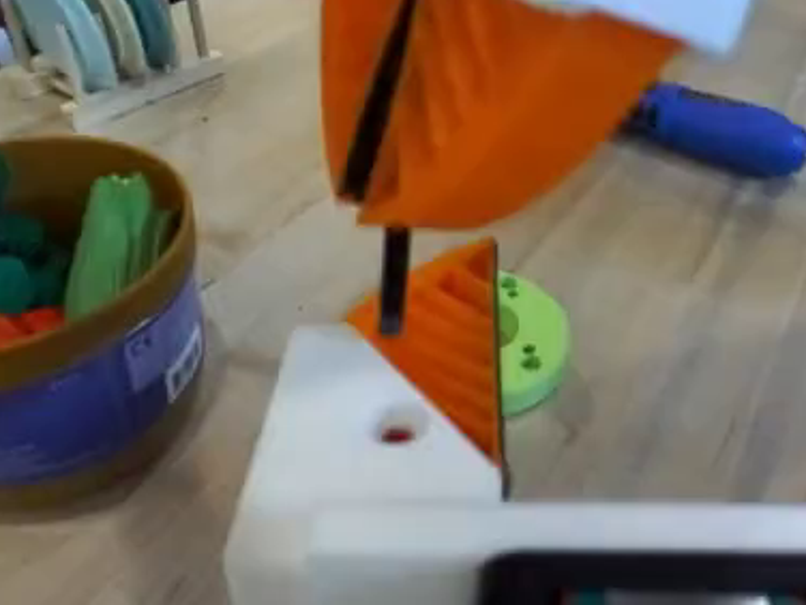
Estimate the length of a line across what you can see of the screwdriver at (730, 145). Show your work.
True span ≈ 4.7 cm
Edge pixels: (724, 169), (743, 103)
Span in the image = √((743 - 724)² + (169 - 103)²) = 69 px
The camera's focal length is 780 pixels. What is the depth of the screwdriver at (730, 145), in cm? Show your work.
Depth = focal length · true span / span in the image = 780 · 4.7 / 69 = 53.1 cm
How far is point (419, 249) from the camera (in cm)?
45.6
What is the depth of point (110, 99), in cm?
55.0
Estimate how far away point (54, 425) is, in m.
0.272
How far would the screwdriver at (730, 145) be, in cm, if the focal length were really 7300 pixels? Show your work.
Depth = focal length · true span / span in the image = 7300 · 4.7 / 69 = 497.2 cm
